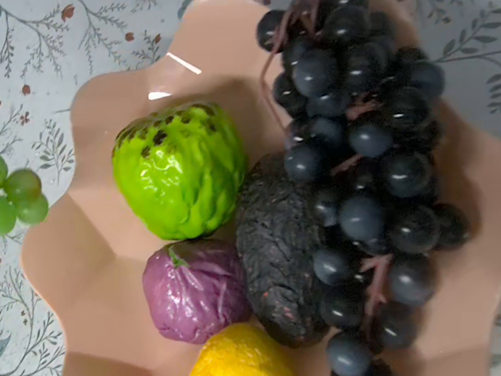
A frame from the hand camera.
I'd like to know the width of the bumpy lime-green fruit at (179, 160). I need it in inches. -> 2.7 inches
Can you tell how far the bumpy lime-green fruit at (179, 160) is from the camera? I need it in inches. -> 9.3 inches
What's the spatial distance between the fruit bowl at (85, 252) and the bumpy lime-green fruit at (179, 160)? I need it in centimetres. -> 9.5 centimetres
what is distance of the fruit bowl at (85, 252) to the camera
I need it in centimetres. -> 29.2 centimetres
